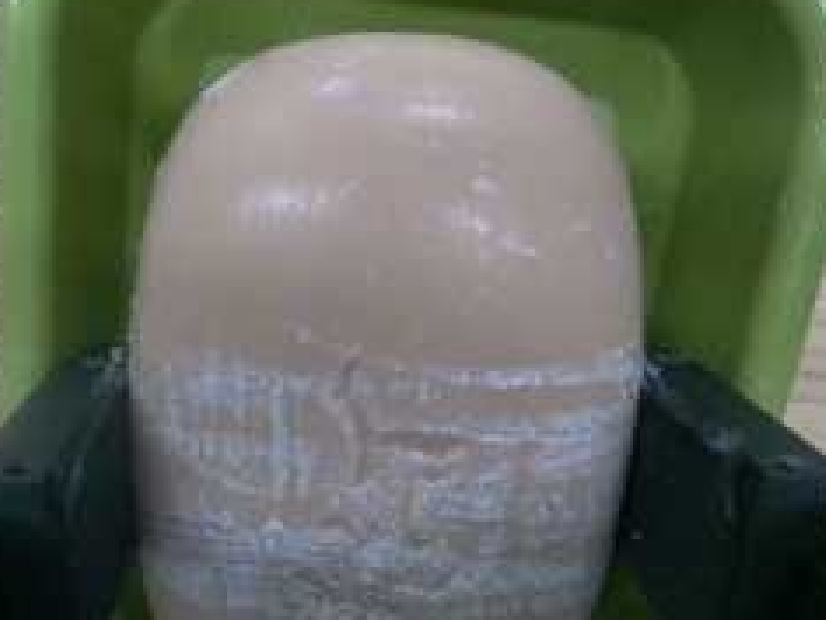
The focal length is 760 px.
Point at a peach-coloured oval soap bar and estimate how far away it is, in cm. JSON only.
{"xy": [390, 362], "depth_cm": 6.3}
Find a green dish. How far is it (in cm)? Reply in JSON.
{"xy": [708, 40], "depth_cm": 8.5}
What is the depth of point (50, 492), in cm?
6.2
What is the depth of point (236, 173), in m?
0.062
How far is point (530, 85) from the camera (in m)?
0.063
